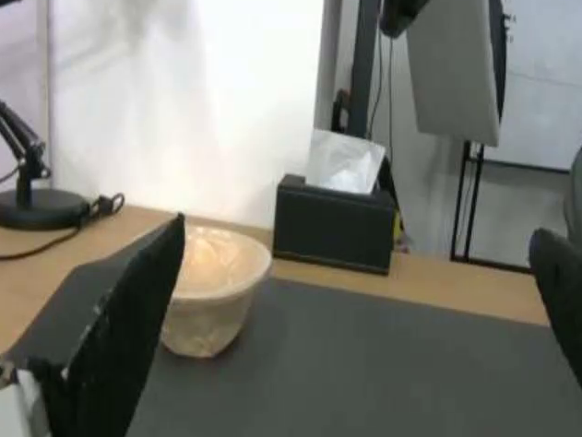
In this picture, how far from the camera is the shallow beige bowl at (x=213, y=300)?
About 405 mm.
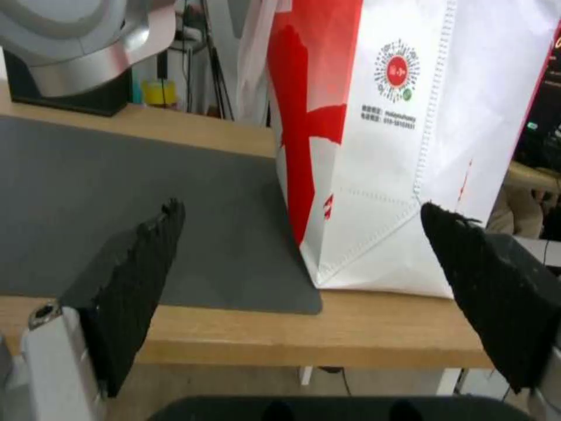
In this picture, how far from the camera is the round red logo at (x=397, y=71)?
About 263 mm.
